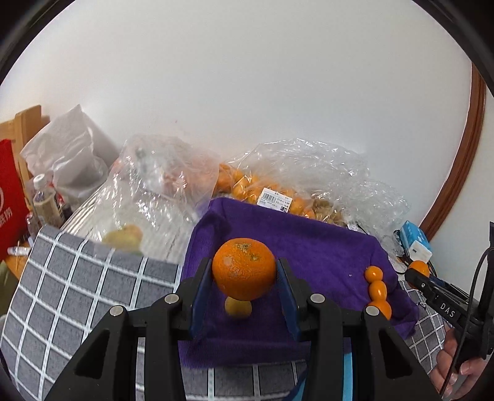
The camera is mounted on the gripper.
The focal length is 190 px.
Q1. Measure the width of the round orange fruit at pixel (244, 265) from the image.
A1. 3.8 cm

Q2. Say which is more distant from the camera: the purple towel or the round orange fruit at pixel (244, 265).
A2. the purple towel

